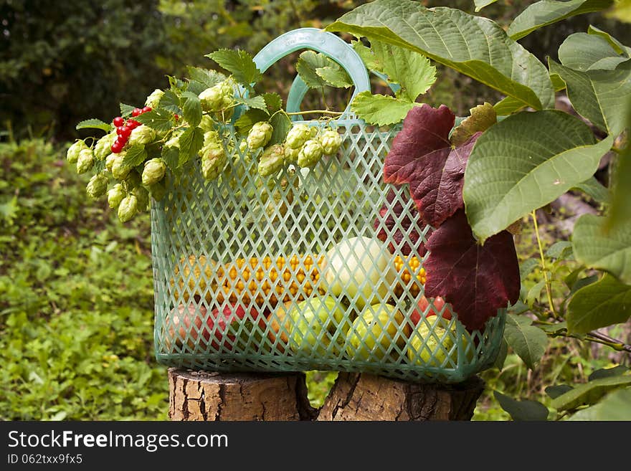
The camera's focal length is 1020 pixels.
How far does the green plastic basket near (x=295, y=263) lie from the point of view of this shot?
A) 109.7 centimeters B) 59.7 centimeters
A) 109.7 centimeters
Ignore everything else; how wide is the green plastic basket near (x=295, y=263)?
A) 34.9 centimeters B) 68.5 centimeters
A) 34.9 centimeters
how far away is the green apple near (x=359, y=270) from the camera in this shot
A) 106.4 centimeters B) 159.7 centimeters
A) 106.4 centimeters
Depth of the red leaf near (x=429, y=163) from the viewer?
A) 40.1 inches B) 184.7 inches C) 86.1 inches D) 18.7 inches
A) 40.1 inches
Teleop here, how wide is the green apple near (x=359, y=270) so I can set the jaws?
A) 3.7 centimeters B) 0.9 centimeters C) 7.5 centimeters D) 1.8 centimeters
C) 7.5 centimeters
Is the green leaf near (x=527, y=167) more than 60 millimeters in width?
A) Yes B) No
A) Yes
